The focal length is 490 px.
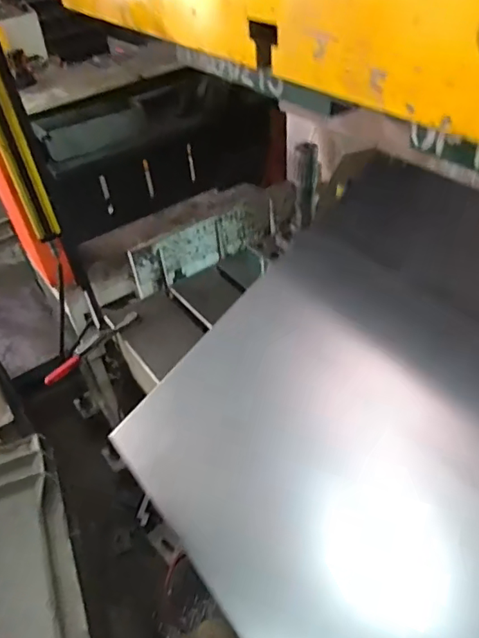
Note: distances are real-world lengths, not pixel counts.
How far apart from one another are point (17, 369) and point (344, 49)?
251.9cm

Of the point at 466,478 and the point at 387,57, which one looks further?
the point at 466,478

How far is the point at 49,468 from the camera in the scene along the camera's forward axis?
1.741ft

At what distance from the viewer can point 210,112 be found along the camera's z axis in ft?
4.52

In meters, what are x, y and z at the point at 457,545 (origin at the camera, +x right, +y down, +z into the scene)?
(0.319, 0.334, 0.716)

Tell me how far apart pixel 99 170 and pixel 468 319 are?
975 millimetres

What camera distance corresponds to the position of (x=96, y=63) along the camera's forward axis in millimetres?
1375

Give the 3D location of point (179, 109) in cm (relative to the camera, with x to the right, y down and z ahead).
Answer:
(-15.7, -54.0, 132.0)

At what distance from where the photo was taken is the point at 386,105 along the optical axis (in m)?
0.36

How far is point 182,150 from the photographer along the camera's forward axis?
1415 millimetres

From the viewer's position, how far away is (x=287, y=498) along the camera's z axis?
818 mm

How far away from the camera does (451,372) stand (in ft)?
2.39

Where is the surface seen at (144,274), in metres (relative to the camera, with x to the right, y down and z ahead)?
(-0.243, -0.111, 1.264)

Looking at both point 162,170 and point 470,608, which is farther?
point 162,170

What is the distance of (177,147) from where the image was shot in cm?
139.8

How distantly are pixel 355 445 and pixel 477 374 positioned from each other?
0.694ft

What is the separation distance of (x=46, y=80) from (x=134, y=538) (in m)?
1.49

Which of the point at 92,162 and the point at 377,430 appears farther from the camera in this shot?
the point at 92,162

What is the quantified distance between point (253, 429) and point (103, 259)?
0.78 meters

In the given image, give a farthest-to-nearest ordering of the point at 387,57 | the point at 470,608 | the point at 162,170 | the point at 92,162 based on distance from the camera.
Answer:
the point at 162,170
the point at 92,162
the point at 470,608
the point at 387,57

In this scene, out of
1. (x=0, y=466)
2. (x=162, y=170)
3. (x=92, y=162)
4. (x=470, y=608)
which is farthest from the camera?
(x=162, y=170)

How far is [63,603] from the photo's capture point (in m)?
0.44

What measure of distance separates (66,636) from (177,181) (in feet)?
4.15
